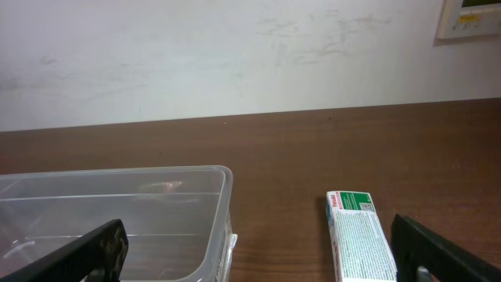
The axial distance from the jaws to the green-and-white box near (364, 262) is 9 cm.
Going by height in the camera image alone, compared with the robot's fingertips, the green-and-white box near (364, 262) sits lower.
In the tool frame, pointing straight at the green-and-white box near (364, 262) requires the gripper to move down.
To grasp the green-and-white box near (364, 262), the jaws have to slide right.
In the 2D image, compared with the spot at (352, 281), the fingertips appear higher.
